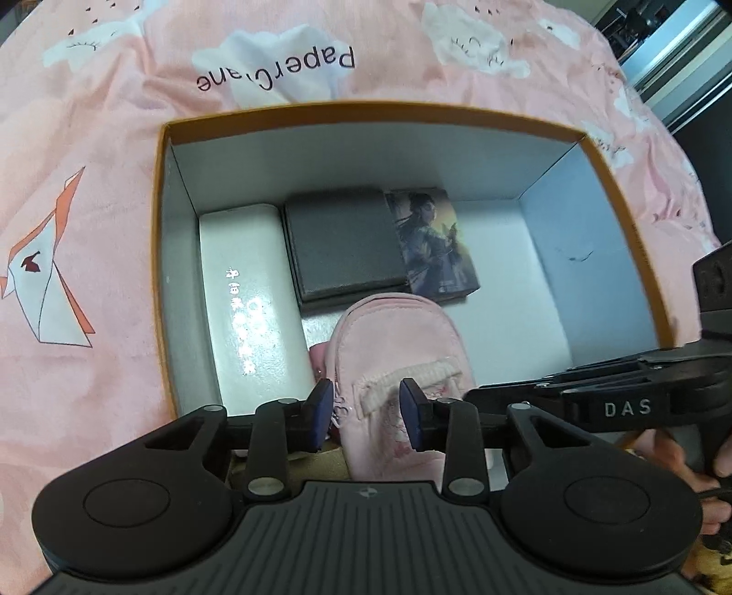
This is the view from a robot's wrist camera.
> Work out how far the orange-rimmed white box at x=389, y=115 is from the camera's viewpoint. (in m)
0.166
> From the viewpoint of this shot, is the spot at pixel x=569, y=47 under 0.28 m away?
No.
> Do you think the small pink backpack-shaped pouch at x=398, y=353 or the dark grey box at x=343, y=247 is closer to the camera?
small pink backpack-shaped pouch
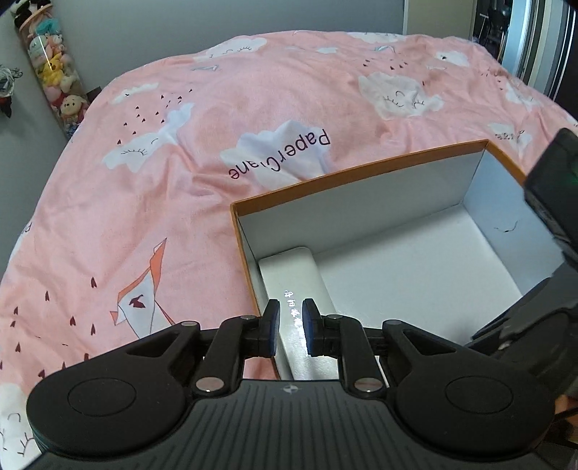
> Work out how far the pink bedspread at x=180, y=145 is from the camera's viewpoint. (in m)
0.375
> From the viewpoint of this shot, is the orange-rimmed cardboard box at x=361, y=170 under 0.09 m away?
No.
> Do you think the spot at pixel x=93, y=97 or the spot at pixel x=320, y=339 is closer to the camera?
spot at pixel x=320, y=339
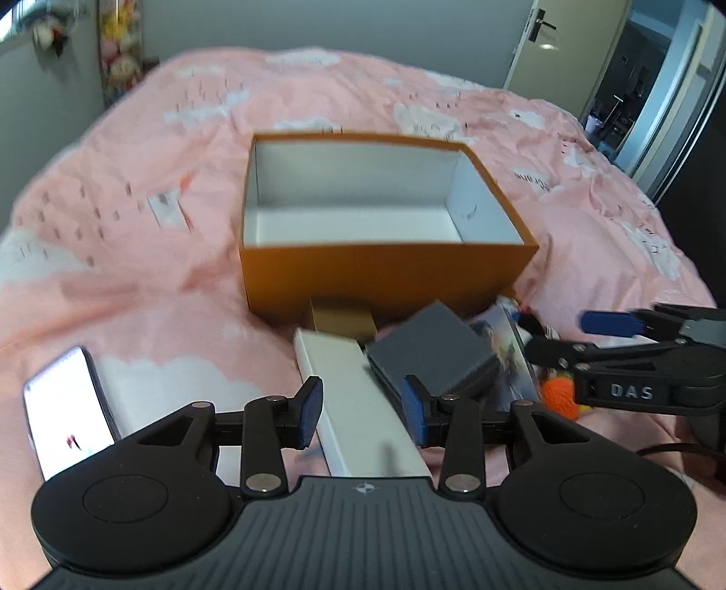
> Work out how far the long white box at x=358, y=408 is from the camera's viewpoint. (in m)
0.227
> From the viewpoint of this shot, is the open orange box at x=386, y=277 under 0.66 m away?
Yes.
> Do you think the pink duvet at x=135, y=191 or the grey box at x=431, y=349 is closer to the camera?
grey box
